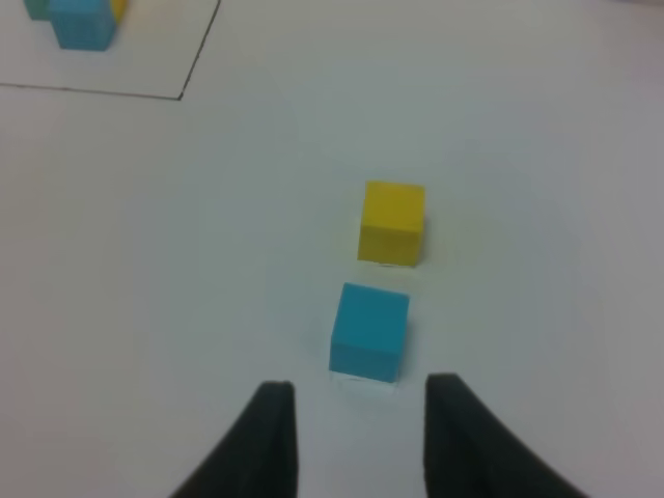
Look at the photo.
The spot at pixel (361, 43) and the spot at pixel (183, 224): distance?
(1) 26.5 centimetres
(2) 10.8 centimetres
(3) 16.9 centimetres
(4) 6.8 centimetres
(1) 26.5 centimetres
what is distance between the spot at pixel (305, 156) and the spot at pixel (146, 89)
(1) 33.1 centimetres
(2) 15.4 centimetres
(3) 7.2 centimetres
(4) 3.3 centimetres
(2) 15.4 centimetres
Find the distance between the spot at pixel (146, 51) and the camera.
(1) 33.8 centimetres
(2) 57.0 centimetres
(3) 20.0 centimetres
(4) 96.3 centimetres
(2) 57.0 centimetres
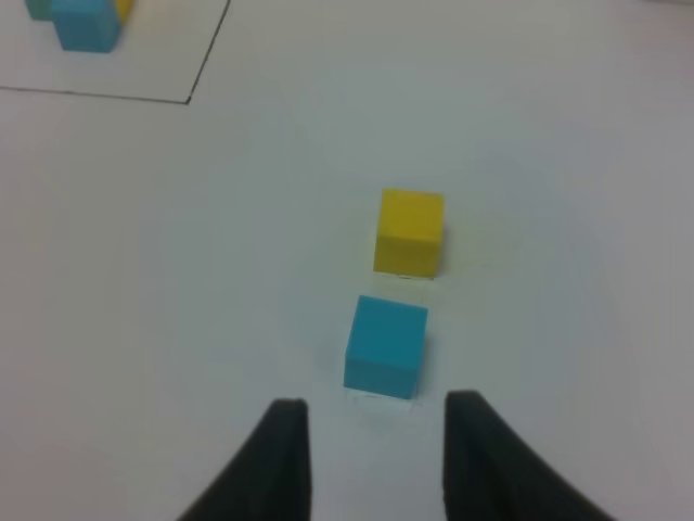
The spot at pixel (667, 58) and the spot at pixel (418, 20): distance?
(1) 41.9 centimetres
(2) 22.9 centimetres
(2) 22.9 centimetres
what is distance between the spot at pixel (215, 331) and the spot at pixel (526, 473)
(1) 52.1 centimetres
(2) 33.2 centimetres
(2) 33.2 centimetres
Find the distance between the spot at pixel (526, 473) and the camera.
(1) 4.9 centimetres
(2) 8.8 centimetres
(2) 8.8 centimetres
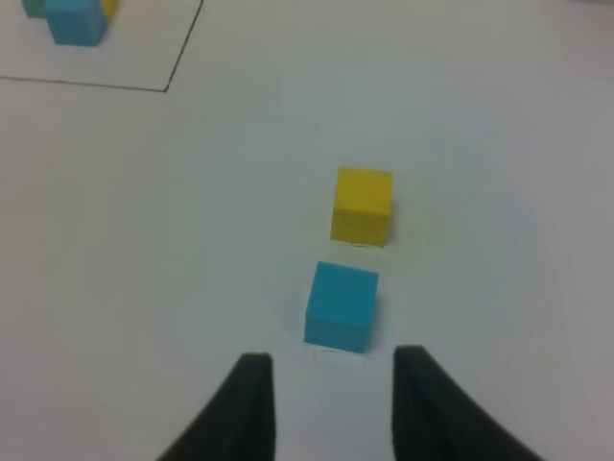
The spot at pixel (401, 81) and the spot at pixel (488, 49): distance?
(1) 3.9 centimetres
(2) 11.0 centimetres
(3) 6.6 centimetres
(2) 11.0 centimetres
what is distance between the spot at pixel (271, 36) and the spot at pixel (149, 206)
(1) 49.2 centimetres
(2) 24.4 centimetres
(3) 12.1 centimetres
(2) 24.4 centimetres
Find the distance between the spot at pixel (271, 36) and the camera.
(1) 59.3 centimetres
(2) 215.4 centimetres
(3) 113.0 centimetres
(1) 59.3 centimetres
